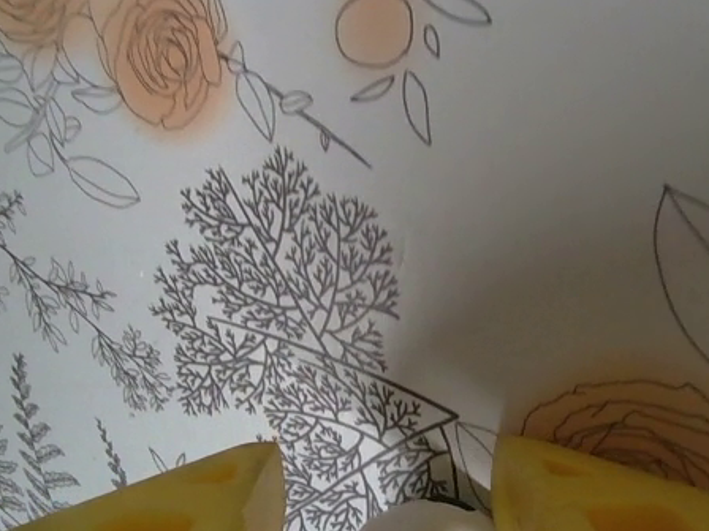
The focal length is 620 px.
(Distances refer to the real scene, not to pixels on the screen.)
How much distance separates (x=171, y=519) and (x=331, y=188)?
0.168ft

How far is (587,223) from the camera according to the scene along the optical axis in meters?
0.080

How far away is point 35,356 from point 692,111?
14.5 cm

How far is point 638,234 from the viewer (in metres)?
0.077

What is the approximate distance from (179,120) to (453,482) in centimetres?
7.7

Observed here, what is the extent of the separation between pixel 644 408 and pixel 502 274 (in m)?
0.026

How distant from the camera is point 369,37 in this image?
8.9 centimetres

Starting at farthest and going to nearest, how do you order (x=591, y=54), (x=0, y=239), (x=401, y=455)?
(x=0, y=239)
(x=401, y=455)
(x=591, y=54)

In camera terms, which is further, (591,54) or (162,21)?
(162,21)

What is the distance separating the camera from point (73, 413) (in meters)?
0.147

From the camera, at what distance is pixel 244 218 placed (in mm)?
109

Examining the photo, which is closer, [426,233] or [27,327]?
[426,233]

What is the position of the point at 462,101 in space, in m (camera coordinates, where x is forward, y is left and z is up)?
(0.084, -0.015, 0.023)

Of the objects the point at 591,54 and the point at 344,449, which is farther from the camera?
the point at 344,449

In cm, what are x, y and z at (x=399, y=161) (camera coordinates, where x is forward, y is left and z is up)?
(9.1, -0.7, 1.5)

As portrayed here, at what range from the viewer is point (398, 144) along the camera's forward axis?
91 millimetres

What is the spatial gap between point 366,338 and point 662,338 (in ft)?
0.146

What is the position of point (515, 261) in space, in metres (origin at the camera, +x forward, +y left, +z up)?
(0.086, -0.023, 0.001)

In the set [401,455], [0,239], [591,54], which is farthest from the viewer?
[0,239]

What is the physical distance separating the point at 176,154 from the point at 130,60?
1.9 cm

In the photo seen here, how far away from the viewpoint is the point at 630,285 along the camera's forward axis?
79mm

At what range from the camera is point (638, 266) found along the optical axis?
7.8 cm

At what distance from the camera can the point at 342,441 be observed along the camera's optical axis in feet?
0.358
